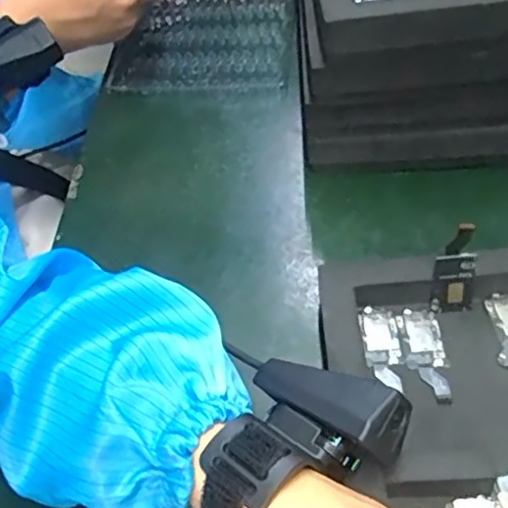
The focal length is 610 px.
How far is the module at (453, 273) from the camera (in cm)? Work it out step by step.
Endpoints: (459, 224), (450, 312)
Physical span ≈ 5.0 cm
Span in pixels = √((459 - 450)² + (312 - 224)²) = 88 px
Depth = focal length · physical span / span in pixels = 610 · 5.0 / 88 = 34.7 cm
